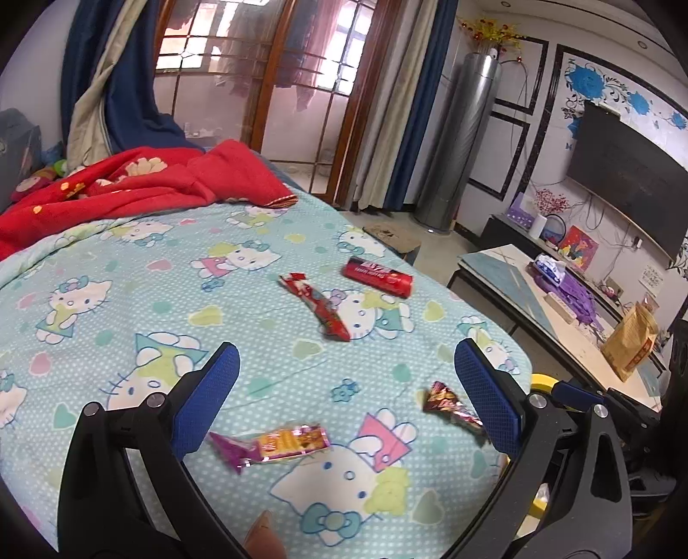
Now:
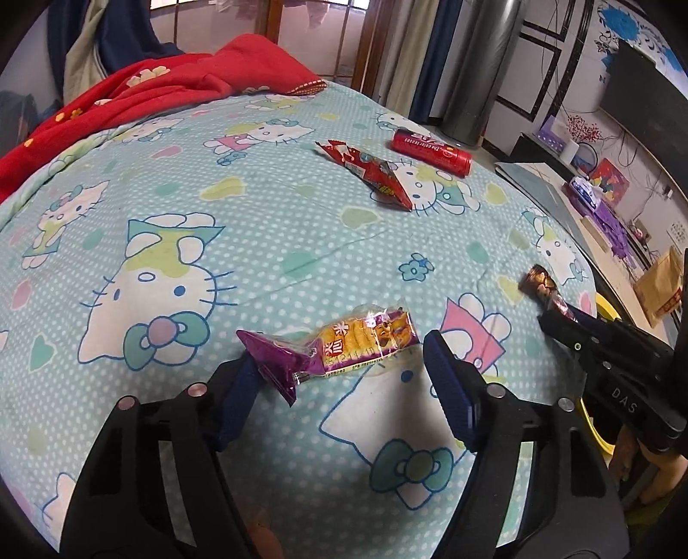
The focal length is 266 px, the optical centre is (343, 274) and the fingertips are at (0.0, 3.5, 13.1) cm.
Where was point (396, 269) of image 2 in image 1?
[329, 392]
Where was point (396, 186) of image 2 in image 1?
[336, 324]
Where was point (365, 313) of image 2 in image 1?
[293, 426]
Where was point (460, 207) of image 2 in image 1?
[395, 331]
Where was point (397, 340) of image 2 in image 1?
[314, 444]
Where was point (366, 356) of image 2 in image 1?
[292, 453]
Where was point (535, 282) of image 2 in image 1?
[436, 400]
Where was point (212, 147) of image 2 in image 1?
[197, 269]
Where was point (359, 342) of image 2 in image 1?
[287, 444]
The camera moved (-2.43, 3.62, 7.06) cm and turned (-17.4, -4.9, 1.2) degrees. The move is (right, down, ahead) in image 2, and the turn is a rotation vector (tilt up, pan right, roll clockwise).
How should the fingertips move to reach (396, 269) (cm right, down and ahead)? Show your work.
Match in image 1: (329, 392)
Lens distortion: small
With the camera's turn undone = (329, 392) rotated by (17.4, 4.9, -1.2) degrees = (354, 304)
Parallax in x = 354 - 396 = -42 px
Pixels from centre = 354 - 343 = 11 px
Depth = (focal length * move right - pixels from centre * move ahead) / parallax = (266 * (-2.43) - 11 * 7.06) / (-42) = (-646.38 - 77.66) / (-42) = -724.04 / (-42) = 17.2 cm
Right of the camera = (x - centre x) * depth / focal length = (396 - 343) * 17.2 / 266 = 3.4 cm
Down from the camera = (y - centre y) * depth / focal length = (269 - 274) * 17.2 / 266 = -0.3 cm
Offset = (right, down, depth) - fingertips = (3.4, -0.3, 17.2) - (0.0, 3.5, 13.1) = (3.4, -3.8, 4.1) cm
Between the fingers? no
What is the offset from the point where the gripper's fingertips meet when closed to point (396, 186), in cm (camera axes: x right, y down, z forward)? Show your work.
Match in image 1: (336, 324)
Lens distortion: too large to triangulate
Estimated depth ~ 19.2 cm
Right of the camera ~ 4.0 cm
Down from the camera ~ -6.7 cm
Offset = (right, down, depth) - fingertips = (4.0, -6.7, 19.2) - (0.0, 3.5, 13.1) = (4.0, -10.2, 6.1) cm
Between the fingers? no
